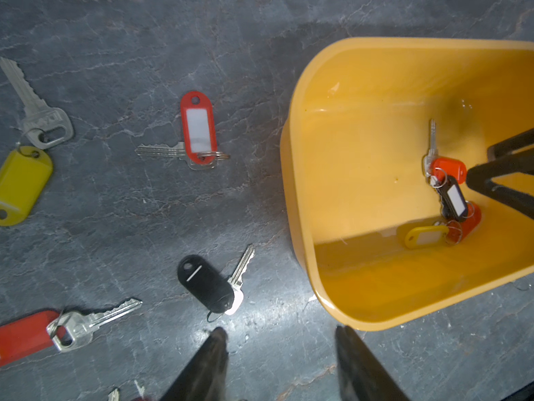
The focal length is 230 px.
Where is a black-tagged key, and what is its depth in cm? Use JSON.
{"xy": [198, 276], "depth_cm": 17.1}
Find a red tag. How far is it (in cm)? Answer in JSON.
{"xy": [196, 107], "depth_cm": 16.6}
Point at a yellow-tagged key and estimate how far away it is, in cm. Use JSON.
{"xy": [26, 171], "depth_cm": 13.9}
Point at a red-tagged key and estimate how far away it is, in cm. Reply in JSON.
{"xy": [452, 166], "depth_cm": 22.7}
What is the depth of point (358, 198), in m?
0.205
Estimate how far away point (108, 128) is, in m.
0.153
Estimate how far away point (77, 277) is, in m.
0.152
